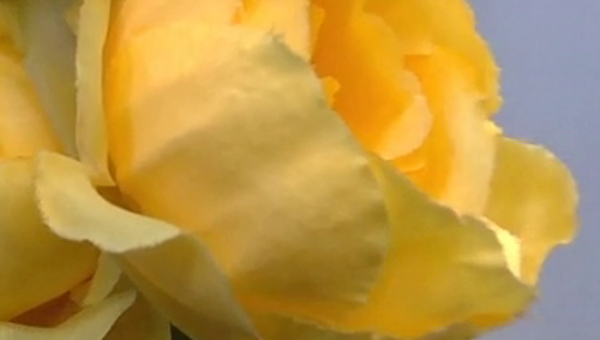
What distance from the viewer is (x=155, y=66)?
0.073 meters

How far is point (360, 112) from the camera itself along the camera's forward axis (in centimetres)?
8.3

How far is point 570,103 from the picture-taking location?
29.87 inches

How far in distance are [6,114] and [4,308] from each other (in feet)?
0.075

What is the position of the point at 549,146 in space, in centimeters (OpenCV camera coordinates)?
(23.5, -2.4, 77.8)

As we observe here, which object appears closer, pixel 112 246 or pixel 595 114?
pixel 112 246

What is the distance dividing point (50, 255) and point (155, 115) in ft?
0.069

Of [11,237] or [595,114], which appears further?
[595,114]

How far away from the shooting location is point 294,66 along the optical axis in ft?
0.222

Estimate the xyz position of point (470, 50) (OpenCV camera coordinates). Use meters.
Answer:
(0.018, -0.013, 0.087)

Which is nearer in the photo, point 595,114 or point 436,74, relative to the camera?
point 436,74

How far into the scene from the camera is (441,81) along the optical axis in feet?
0.277

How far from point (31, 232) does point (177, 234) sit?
0.065 feet

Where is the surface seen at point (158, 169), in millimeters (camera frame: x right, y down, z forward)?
(-14, 0, 72)

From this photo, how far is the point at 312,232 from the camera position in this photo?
69mm

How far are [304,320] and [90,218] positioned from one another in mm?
22

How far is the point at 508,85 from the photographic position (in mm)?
788

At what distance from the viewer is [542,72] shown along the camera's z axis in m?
0.767

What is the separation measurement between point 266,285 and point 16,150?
0.107 ft

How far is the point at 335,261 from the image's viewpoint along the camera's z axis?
69 millimetres

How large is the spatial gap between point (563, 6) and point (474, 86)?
709 millimetres
